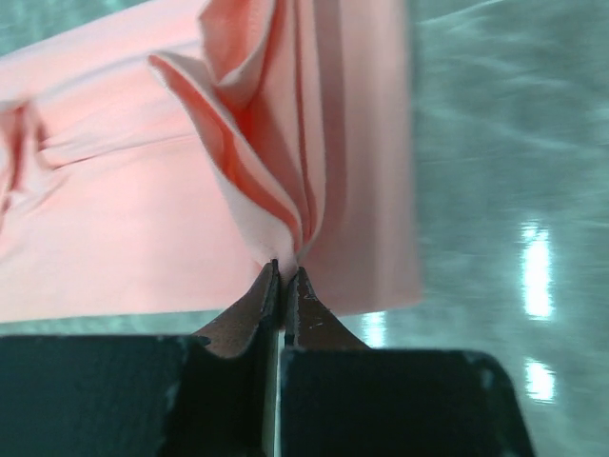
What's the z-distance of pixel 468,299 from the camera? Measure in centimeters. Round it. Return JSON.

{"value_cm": 20}

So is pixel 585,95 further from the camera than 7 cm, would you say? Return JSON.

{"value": true}

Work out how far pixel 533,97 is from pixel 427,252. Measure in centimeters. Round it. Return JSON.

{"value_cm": 10}

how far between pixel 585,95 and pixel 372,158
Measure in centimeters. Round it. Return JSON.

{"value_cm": 11}

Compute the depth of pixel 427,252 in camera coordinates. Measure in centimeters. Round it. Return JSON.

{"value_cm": 21}

